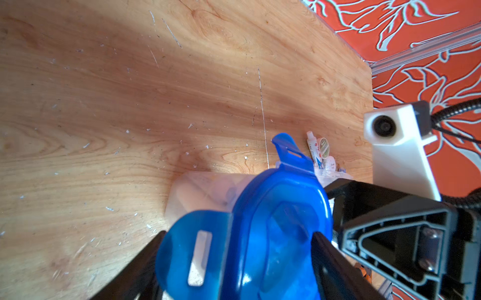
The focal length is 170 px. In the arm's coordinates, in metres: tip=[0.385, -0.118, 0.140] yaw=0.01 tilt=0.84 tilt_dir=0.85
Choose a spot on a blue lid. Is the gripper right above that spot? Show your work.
Blue lid: at (259, 266)
Going straight down, the gripper lands at: (243, 240)
Gap right in the picture ≈ -0.005 m (measured parallel to the ground, though from here the point appears right of the landing spot)
Gap up in the picture ≈ -0.004 m
Picture right, in the arm's axes = (cos(yaw), sin(yaw)) = (cos(0.01), sin(0.01)) = (1.000, 0.010)
Picture up, in the arm's axes = (-sin(yaw), cos(yaw)) = (-0.010, 1.000)
Move = gap right × picture right + gap up × picture up = -0.005 × (1.000, 0.010) + (-0.004) × (-0.010, 1.000) = (-0.005, -0.004) m
New position = tip + move = (0.385, -0.118) + (-0.005, -0.004) = (0.380, -0.122) m
Length of the move = √((-0.005)² + (-0.004)²) = 0.006 m
Lined up (within 0.02 m)? 0.006 < 0.02, so yes
